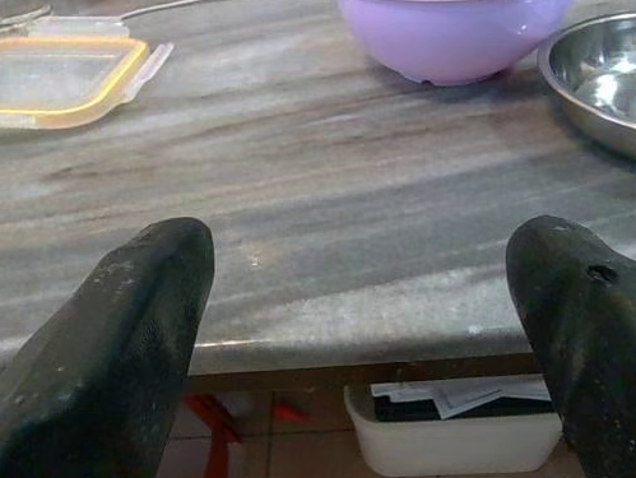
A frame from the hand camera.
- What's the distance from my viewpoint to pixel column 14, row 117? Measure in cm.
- 28.5 cm
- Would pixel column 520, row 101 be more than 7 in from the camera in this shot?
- Yes
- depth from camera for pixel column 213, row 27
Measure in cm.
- 41.4 cm
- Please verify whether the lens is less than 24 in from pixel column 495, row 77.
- Yes
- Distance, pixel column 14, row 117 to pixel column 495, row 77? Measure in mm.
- 270 mm
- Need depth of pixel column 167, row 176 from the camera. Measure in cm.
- 26.3 cm
